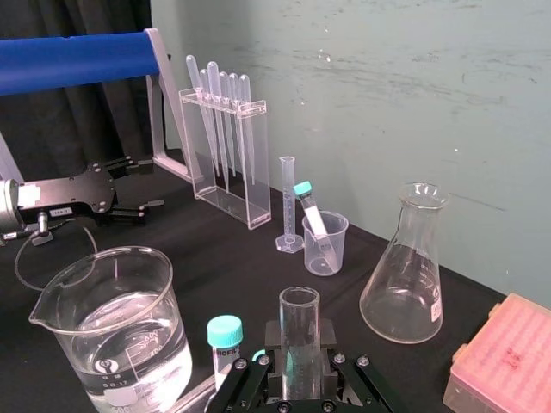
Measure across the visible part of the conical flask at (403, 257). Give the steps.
Physical span ≈ 15.5 cm
Opposite edges: (399, 341), (407, 184)
Span in the image = √((407 - 399)² + (341 - 184)²) = 157 px
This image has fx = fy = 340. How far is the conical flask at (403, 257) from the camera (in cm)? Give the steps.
Depth = focal length · physical span / span in the image = 340 · 15.5 / 157 = 33.6 cm
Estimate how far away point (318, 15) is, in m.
0.723
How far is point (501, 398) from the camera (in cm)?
23.7
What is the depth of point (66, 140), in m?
0.981
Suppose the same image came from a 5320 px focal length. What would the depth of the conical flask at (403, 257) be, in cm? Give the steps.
Depth = focal length · physical span / span in the image = 5320 · 15.5 / 157 = 525.2 cm
